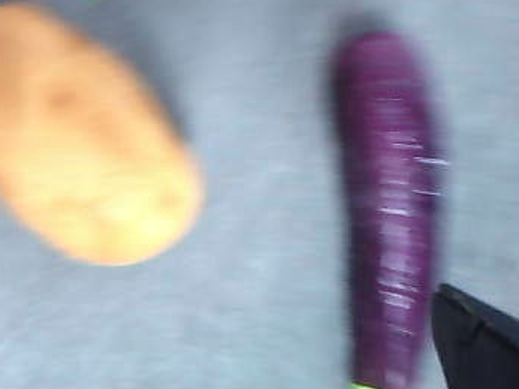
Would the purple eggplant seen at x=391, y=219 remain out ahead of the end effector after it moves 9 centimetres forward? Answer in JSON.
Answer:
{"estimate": true}
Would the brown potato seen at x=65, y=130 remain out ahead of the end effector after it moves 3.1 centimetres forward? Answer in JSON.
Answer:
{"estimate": true}
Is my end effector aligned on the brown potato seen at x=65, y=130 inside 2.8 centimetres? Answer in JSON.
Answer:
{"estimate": false}
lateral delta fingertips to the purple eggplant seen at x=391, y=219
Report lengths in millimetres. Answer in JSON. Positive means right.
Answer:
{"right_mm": 71}
